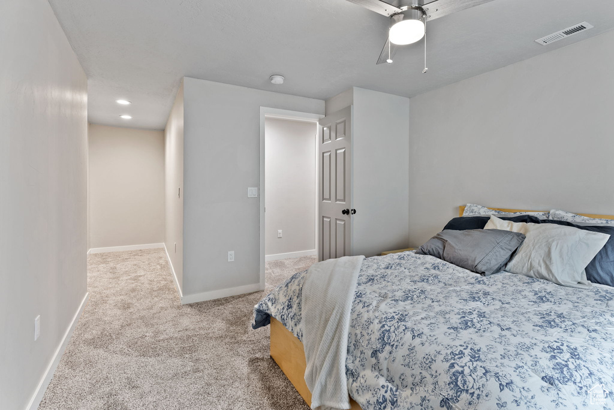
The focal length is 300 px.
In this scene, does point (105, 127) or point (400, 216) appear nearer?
point (400, 216)

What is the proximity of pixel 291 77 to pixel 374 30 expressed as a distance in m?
1.08

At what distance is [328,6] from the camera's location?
72.8 inches

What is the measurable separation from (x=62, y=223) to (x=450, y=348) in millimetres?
2553

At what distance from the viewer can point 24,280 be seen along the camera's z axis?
147cm

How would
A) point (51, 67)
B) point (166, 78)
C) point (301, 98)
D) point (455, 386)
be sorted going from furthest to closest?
point (301, 98) > point (166, 78) > point (51, 67) > point (455, 386)

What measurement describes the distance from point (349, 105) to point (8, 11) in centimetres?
272

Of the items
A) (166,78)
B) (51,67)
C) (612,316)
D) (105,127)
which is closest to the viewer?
(612,316)

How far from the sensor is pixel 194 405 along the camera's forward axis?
5.25ft

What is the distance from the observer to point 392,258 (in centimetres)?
221

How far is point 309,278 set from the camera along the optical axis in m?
1.71

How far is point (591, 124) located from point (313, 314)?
2505 millimetres

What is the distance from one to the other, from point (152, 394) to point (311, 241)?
366cm

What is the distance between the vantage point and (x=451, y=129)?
3244mm

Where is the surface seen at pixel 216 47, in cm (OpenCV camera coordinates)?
(-73, -126, 238)

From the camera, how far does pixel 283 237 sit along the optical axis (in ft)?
16.2

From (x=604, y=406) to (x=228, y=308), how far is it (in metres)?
2.65

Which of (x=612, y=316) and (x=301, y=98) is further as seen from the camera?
(x=301, y=98)

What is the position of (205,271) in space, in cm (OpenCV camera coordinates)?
(-107, 70, 314)

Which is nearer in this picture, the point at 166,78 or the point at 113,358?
the point at 113,358

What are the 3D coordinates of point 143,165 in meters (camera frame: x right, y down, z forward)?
(-3.01, -0.73, 5.49)

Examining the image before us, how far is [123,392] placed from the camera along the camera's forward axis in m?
1.70

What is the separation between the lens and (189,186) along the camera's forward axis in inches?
120
